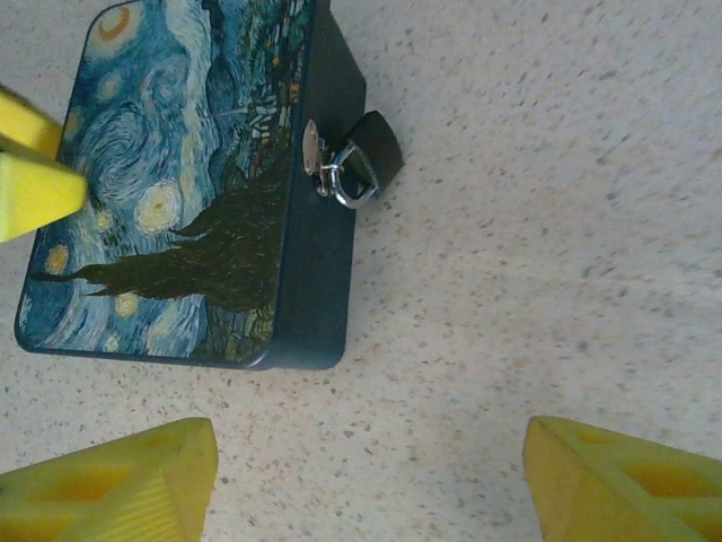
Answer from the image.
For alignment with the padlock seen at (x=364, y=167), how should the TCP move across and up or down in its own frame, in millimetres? Left: 1 millimetre, up: 28 millimetres
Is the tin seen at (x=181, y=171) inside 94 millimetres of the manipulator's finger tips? No
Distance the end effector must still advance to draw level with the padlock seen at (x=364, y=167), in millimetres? 132 millimetres
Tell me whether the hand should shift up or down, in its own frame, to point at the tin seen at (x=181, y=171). Up
